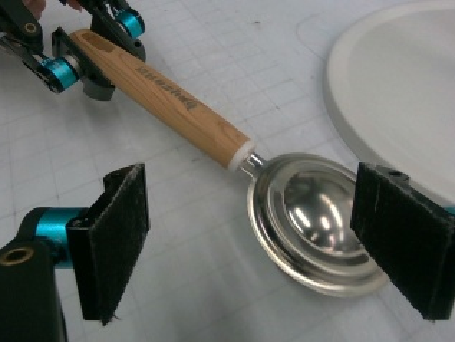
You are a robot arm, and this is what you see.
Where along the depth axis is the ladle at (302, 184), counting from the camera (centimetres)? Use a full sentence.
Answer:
The ladle at (302, 184) appears at a camera distance of 15.1 centimetres.
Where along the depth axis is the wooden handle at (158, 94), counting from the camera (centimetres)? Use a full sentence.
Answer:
The wooden handle at (158, 94) appears at a camera distance of 15.8 centimetres.
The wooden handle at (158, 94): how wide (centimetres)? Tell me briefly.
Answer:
For the wooden handle at (158, 94), the width is 1.9 centimetres.
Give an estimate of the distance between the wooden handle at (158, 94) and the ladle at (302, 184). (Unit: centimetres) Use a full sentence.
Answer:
The segment joining the wooden handle at (158, 94) and the ladle at (302, 184) has a length of 8.4 centimetres.
